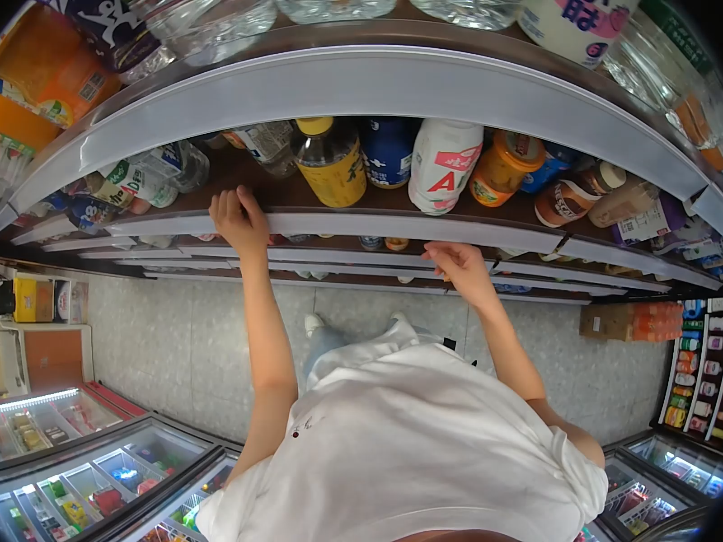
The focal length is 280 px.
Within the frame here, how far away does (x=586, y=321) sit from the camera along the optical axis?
124.2cm

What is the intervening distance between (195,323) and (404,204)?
68.06 inches

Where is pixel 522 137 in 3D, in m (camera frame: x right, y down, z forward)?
(0.164, -0.137, 0.225)

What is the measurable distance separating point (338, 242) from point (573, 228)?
0.509m

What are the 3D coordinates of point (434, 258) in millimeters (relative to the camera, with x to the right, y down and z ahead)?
(102, -18, 381)

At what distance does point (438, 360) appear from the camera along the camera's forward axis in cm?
36.3

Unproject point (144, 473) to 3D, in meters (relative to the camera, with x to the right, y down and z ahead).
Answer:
(-1.421, 1.333, 1.023)

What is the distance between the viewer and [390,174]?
30.9cm

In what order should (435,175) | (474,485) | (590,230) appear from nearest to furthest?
(474,485) → (435,175) → (590,230)

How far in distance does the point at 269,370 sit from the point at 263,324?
6.8 cm

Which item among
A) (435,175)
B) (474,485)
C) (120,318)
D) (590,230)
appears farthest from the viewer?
(120,318)

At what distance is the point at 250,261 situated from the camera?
1.248ft

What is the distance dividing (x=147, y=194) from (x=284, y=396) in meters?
0.383

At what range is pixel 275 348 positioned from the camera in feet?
1.275

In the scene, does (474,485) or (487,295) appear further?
(487,295)

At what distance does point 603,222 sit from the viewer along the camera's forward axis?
0.986 feet

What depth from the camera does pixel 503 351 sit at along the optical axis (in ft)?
1.184

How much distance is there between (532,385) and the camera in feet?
1.118

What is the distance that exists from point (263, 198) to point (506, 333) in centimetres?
41.0

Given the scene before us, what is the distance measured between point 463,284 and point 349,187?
19.5 centimetres

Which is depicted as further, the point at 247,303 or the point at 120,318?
the point at 120,318

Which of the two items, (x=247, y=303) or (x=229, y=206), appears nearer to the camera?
(x=229, y=206)

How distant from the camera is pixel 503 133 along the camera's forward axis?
0.748 ft
